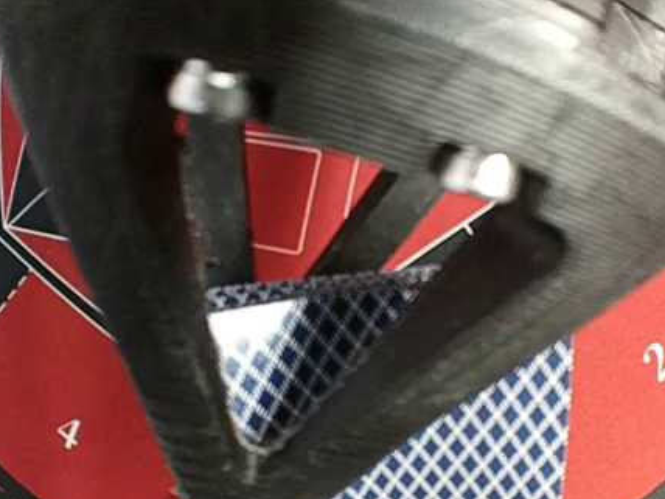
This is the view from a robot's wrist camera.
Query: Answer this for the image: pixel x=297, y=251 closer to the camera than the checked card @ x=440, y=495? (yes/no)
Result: no
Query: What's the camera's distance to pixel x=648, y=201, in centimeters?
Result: Estimated at 3.7 cm.
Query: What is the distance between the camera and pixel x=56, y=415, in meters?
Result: Looks like 0.177 m.
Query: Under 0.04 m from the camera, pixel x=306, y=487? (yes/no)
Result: no
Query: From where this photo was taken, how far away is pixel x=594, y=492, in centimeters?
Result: Somewhere near 15.6 cm.
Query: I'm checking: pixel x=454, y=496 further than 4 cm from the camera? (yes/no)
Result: yes
